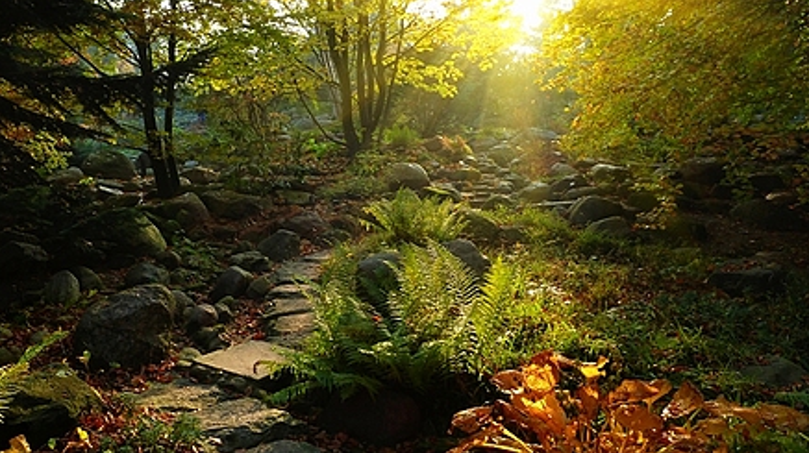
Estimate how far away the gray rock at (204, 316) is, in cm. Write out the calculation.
Endpoints: (186, 316), (219, 316)
Actual span ≈ 29.3 cm
Span in pixels = 219 − 186 = 33 px
Focal length ≈ 590 px
Distance = focal length × actual span / span in pixels = 590 × 29.3 / 33 = 523.8 cm
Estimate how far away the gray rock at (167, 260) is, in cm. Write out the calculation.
Endpoints: (163, 250), (176, 269)
Actual span ≈ 25.8 cm
Span in pixels = √((176 − 163)² + (269 − 250)²) = 23 px
Distance = focal length × actual span / span in pixels = 590 × 25.8 / 23 = 661.8 cm
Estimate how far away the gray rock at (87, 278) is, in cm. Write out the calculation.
Endpoints: (72, 270), (102, 287)
Actual span ≈ 33.0 cm
Span in pixels = √((102 − 72)² + (287 − 270)²) = 34 px
Distance = focal length × actual span / span in pixels = 590 × 33.0 / 34 = 572.6 cm
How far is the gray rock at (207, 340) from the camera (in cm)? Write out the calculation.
Endpoints: (191, 342), (225, 330)
Actual span ≈ 29.7 cm
Span in pixels = √((225 − 191)² + (342 − 330)²) = 36 px
Distance = focal length × actual span / span in pixels = 590 × 29.7 / 36 = 486.8 cm
